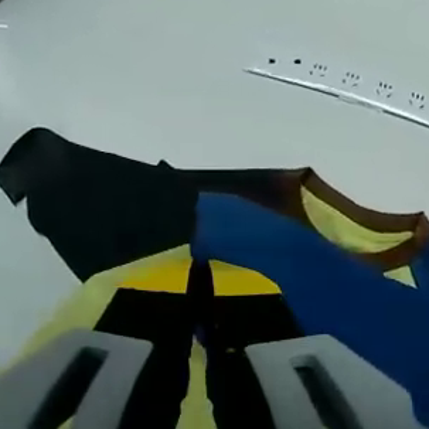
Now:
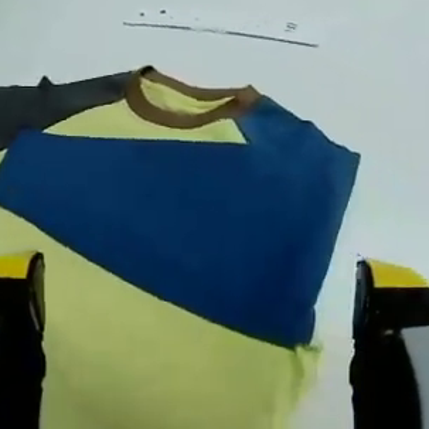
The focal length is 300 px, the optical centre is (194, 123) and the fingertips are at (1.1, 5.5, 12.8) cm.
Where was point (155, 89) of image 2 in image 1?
[319, 209]
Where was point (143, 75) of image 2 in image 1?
[304, 184]
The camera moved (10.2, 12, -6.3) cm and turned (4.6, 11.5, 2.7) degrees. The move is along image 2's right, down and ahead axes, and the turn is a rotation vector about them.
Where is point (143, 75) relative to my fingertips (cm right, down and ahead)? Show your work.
Match in image 1: (304, 184)
Lens distortion: small
Corrected for the turn = (304, 184) rotated by (-4.6, -11.5, -2.7) degrees = (244, 202)
Shift in y = 202 - 75 = 127 px
Pixels from centre = 202 - 123 = 79 px
Depth = (focal length * move down - pixels from centre * move ahead) / shift = (300 * 12 - 79 * (-6.3)) / 127 = (3600 - (-497.7)) / 127 = 4097.7 / 127 = 32.3 cm
Right of the camera = (x - centre x) * depth / focal length = (143 - 194) * 32.3 / 300 = -5.5 cm
Down from the camera = (y - centre y) * depth / focal length = (75 - 123) * 32.3 / 300 = -5.2 cm
From the fingertips = (right, down, depth) - fingertips = (-5.5, -5.2, 32.3) - (1.1, 5.5, 12.8) = (-6.6, -10.7, 19.5) cm
Would closing now pinch that exact spot? no
